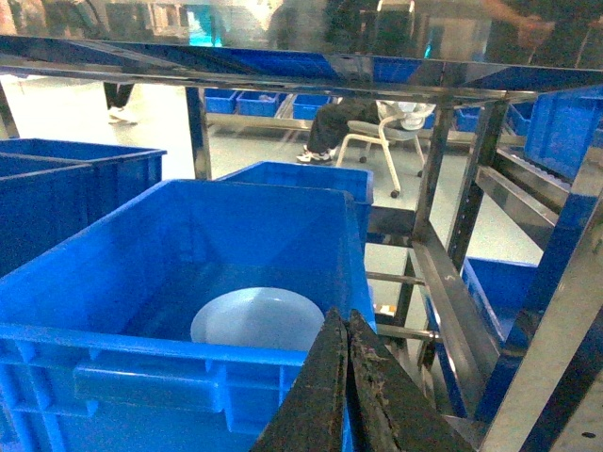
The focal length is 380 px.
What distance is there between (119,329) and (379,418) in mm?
529

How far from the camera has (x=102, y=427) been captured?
30.2cm

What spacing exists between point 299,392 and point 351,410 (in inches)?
0.90

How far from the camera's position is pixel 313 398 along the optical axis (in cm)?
6.9

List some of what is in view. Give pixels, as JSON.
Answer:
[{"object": "blue tray", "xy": [254, 226]}]

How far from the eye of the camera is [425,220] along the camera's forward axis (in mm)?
1023

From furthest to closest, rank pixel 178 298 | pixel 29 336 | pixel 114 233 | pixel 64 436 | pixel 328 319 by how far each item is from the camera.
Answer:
1. pixel 178 298
2. pixel 114 233
3. pixel 64 436
4. pixel 29 336
5. pixel 328 319

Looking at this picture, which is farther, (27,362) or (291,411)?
(27,362)

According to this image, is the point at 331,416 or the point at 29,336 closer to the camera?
the point at 331,416

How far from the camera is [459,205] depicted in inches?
38.37

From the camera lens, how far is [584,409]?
0.39 m

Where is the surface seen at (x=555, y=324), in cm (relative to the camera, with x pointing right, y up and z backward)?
(20.1, -7.3, -30.6)

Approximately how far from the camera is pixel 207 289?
639mm

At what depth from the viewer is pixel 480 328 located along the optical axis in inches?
22.41

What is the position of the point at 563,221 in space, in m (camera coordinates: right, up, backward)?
(0.197, 0.011, -0.289)

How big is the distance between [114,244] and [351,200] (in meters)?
0.36

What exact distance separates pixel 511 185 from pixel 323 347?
0.79 meters

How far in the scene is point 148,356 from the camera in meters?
0.26
